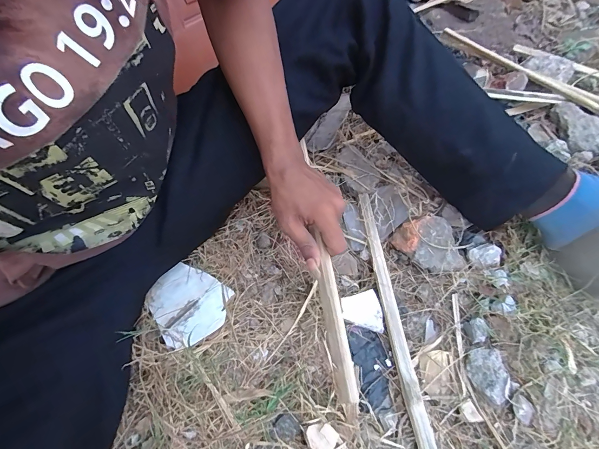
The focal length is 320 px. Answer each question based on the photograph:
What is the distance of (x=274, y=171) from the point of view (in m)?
0.35

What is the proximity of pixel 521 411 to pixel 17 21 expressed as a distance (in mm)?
521

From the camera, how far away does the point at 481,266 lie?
0.42 meters

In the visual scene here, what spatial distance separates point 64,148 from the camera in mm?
189

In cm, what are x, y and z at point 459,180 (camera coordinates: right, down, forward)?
(21.1, -5.9, 42.4)

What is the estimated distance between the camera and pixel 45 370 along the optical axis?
25.8 cm

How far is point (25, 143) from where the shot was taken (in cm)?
16.9

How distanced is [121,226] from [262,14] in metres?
0.26

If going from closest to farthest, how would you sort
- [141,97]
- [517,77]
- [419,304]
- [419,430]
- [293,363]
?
[141,97] → [419,430] → [293,363] → [419,304] → [517,77]

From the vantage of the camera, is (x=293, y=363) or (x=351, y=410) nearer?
(x=351, y=410)

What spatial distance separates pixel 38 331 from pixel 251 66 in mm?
317

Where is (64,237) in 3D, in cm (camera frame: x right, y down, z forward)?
(-22.1, 1.2, 29.2)

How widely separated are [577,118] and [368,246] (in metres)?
0.44

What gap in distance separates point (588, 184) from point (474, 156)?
0.14m

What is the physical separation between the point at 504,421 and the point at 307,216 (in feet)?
1.00

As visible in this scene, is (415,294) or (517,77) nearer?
(415,294)

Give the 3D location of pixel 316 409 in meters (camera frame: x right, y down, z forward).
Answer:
(0.018, 0.197, 0.339)

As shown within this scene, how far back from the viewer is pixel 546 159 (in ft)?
1.30

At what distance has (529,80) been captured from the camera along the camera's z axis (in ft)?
2.00

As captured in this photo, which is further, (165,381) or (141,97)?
(165,381)

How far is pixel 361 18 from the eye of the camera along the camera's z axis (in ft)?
1.24

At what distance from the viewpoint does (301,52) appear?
38.3 cm

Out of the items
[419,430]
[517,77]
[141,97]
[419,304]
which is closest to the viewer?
[141,97]
